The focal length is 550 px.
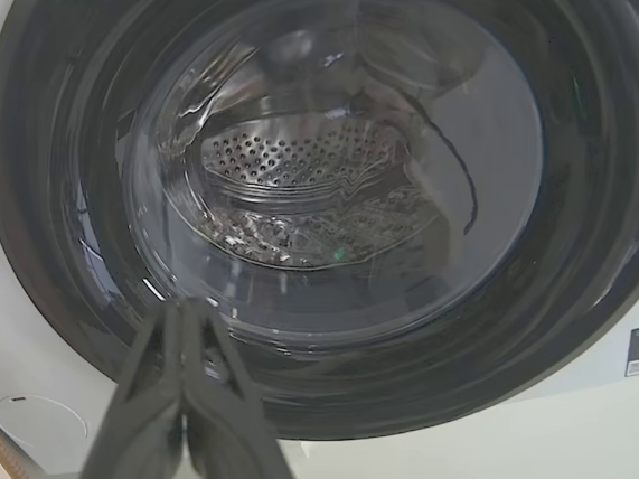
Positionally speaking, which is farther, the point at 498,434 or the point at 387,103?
the point at 498,434

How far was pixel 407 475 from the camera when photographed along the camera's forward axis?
144.9cm

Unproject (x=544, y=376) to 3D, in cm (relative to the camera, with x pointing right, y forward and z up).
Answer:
(17.0, 47.0, -10.7)

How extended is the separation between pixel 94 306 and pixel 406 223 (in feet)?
0.854

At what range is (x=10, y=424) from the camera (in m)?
0.565

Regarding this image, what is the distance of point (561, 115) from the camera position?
0.378m

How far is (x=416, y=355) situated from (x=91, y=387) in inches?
12.69

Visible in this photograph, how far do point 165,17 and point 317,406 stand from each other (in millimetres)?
357

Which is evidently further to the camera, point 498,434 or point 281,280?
point 498,434

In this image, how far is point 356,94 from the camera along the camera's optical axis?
1.294 ft

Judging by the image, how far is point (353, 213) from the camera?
0.457 metres

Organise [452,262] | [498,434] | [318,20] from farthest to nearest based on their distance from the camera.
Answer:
[498,434] → [452,262] → [318,20]

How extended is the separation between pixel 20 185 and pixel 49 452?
421 mm

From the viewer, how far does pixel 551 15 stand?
334mm

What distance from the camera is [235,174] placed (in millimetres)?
422

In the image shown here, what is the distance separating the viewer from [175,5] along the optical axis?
0.299 meters

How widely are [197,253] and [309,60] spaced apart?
0.178m

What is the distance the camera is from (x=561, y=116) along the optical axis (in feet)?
1.242

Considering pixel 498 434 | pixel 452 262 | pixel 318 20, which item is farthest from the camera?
pixel 498 434

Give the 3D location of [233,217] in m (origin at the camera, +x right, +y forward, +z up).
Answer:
(-0.071, 0.443, 0.018)

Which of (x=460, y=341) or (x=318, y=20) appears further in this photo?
(x=460, y=341)

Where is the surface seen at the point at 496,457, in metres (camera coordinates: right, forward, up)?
(0.413, 1.426, -0.526)

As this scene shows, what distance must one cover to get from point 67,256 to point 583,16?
361 mm
